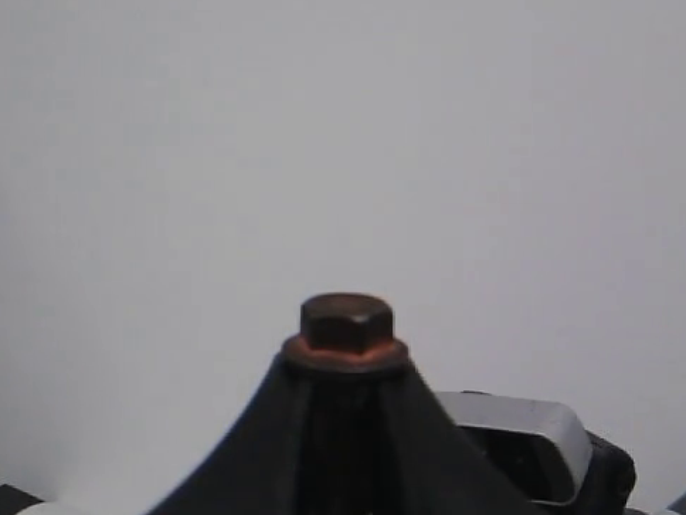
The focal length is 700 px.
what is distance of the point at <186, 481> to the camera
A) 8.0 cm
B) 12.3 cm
A
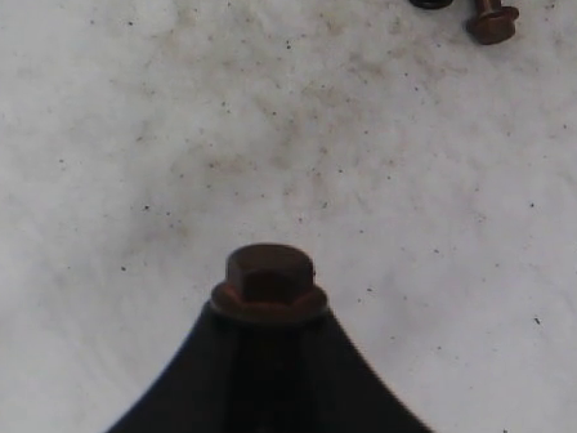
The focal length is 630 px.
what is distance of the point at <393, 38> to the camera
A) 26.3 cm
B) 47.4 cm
A
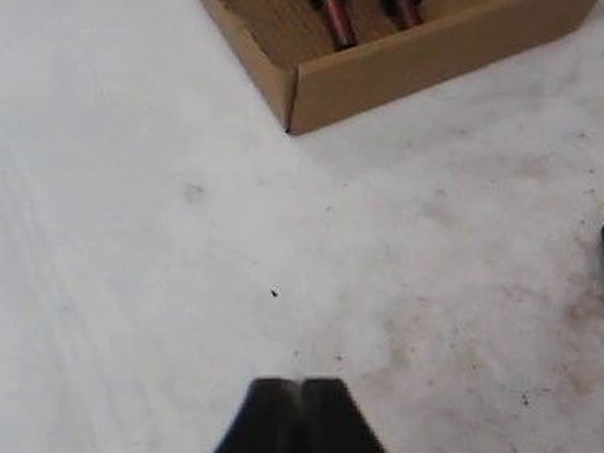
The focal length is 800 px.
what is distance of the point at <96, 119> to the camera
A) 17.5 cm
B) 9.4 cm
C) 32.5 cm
C
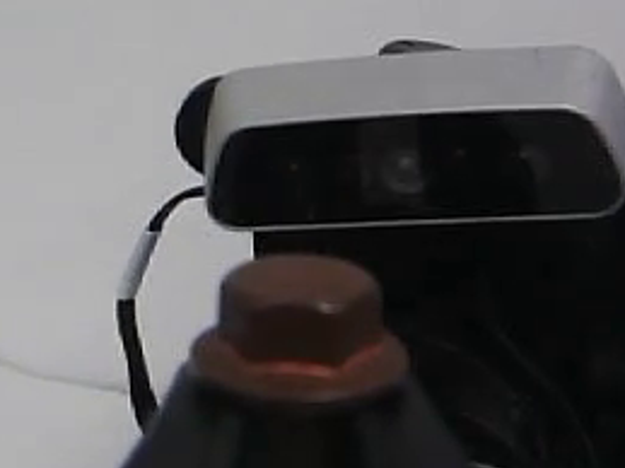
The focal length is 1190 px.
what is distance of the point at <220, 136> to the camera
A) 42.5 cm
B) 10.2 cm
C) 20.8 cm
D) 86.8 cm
C
